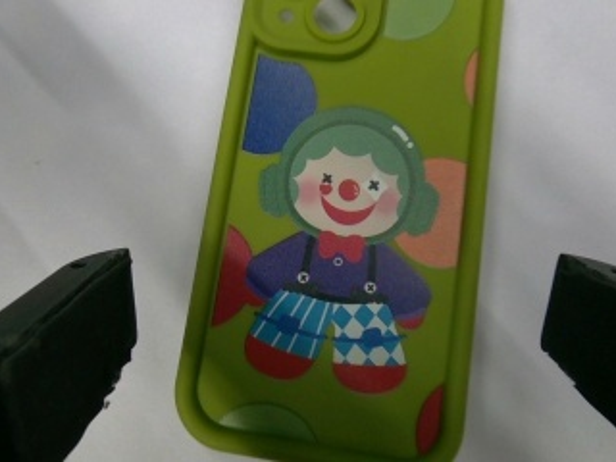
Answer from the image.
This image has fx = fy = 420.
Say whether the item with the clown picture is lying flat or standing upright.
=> lying flat
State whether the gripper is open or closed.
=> open
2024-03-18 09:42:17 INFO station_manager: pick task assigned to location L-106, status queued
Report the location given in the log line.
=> L-106
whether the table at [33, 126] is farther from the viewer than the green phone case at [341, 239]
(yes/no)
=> Yes
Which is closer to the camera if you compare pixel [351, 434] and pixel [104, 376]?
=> Pixel [104, 376]
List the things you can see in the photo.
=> green clown phone case, white surface, black gripper fingers
